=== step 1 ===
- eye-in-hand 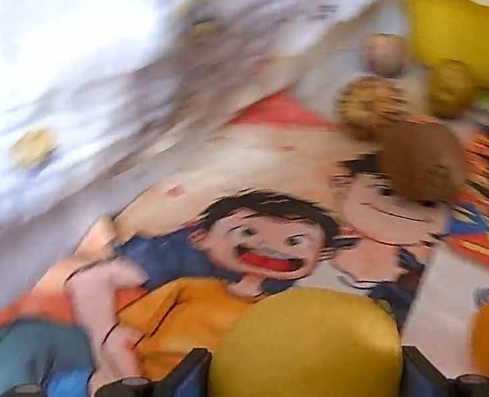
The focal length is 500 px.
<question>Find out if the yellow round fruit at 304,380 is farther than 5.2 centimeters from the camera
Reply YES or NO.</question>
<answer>YES.</answer>
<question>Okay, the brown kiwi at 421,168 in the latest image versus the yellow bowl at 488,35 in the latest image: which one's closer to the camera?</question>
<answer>The brown kiwi.</answer>
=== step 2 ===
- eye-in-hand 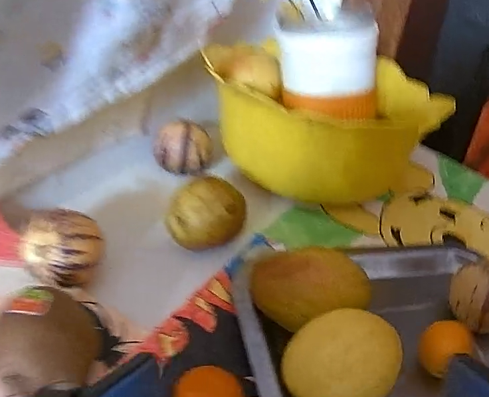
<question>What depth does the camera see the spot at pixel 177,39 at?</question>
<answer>About 38.4 centimeters.</answer>
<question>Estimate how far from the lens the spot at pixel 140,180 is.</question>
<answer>About 41.7 centimeters.</answer>
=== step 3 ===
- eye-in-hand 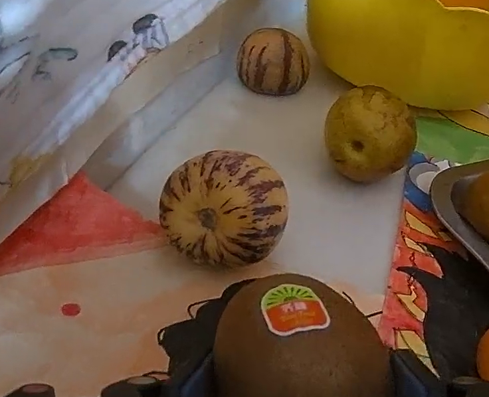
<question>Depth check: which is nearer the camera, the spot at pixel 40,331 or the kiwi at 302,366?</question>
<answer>The kiwi at 302,366.</answer>
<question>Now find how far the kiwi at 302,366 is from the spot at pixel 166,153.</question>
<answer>About 18.2 centimeters.</answer>
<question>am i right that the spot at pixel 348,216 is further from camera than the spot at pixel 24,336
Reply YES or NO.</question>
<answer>YES.</answer>
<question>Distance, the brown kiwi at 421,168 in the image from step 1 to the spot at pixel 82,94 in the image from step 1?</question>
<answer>About 19.3 centimeters.</answer>
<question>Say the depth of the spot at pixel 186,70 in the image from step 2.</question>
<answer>About 44.9 centimeters.</answer>
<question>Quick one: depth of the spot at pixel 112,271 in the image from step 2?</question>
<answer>About 31.7 centimeters.</answer>
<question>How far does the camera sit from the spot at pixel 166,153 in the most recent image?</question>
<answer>About 27.6 centimeters.</answer>
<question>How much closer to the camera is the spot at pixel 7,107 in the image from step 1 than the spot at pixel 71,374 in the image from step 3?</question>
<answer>4.0 centimeters.</answer>
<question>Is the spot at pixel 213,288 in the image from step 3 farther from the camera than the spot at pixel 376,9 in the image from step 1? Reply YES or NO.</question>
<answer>NO.</answer>
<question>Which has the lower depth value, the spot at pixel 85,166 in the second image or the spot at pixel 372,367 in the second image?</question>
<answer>The spot at pixel 372,367 in the second image.</answer>
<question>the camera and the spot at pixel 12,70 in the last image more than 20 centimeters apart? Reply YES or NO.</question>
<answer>NO.</answer>
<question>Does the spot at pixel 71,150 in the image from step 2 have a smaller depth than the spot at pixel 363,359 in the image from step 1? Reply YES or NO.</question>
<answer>NO.</answer>
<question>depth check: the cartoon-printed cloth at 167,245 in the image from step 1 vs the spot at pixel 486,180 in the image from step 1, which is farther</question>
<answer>The spot at pixel 486,180 in the image from step 1.</answer>
